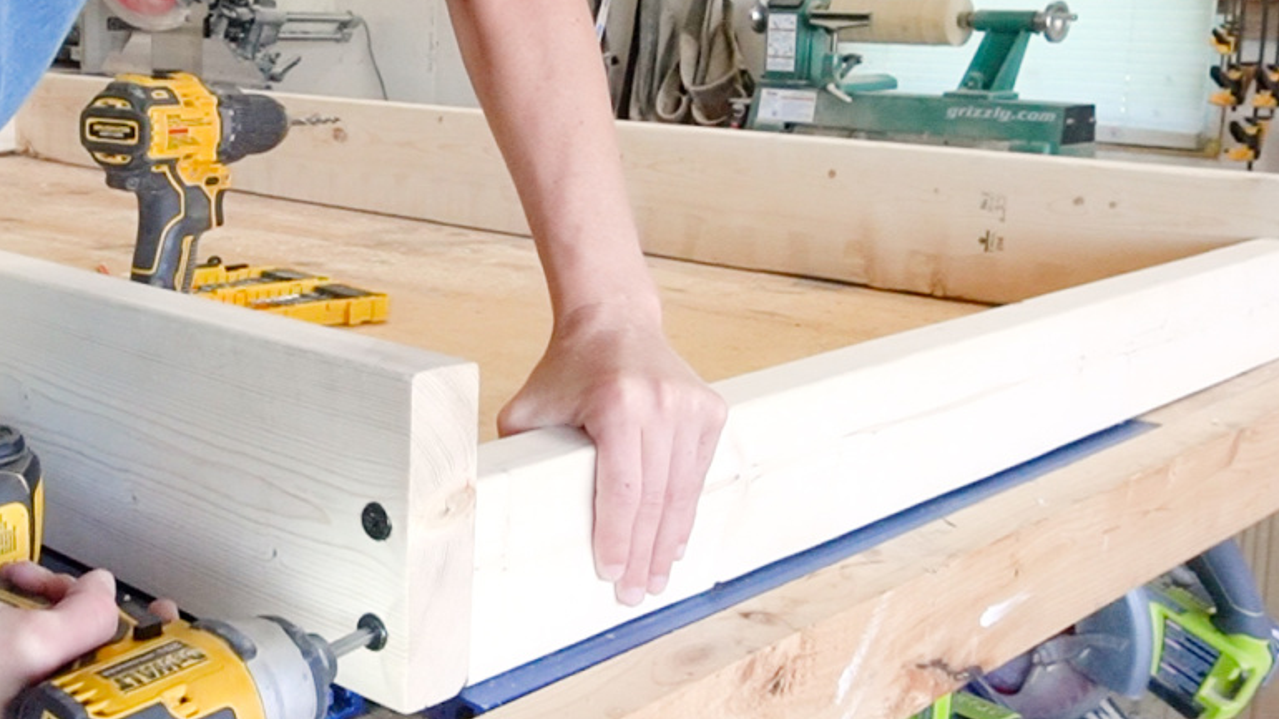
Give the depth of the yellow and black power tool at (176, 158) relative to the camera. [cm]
157.1 cm
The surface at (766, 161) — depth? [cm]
169.3 cm
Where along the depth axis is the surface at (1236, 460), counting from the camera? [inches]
50.4 in
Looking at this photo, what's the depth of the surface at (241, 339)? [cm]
98.2 cm
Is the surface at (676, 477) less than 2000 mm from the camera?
yes
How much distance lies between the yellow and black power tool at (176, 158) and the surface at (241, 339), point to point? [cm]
60.7 cm
